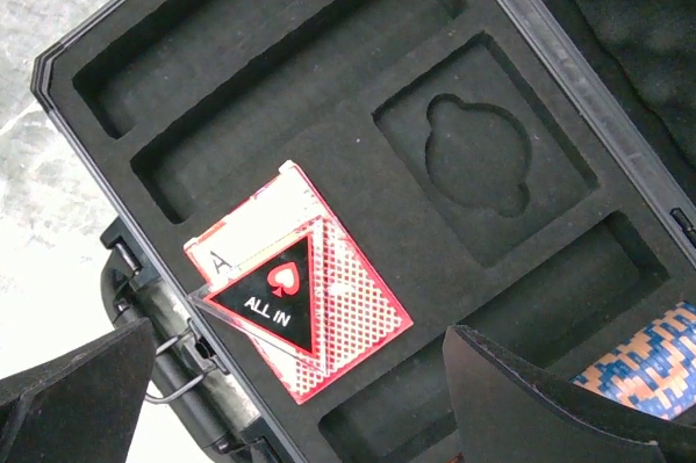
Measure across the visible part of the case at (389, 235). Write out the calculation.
Physical size ≈ 21.9 cm
Opposite edges: (217, 363), (598, 80)
Apparent size = √((598 - 217)² + (363 - 80)²) = 475 px
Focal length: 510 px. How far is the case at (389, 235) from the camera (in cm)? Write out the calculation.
Distance = focal length · physical size / apparent size = 510 · 21.9 / 475 = 23.5 cm
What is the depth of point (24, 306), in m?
0.31
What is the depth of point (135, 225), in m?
0.24
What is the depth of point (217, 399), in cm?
29.7
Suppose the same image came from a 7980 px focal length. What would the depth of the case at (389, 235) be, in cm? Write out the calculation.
Distance = focal length · physical size / apparent size = 7980 · 21.9 / 475 = 367.9 cm
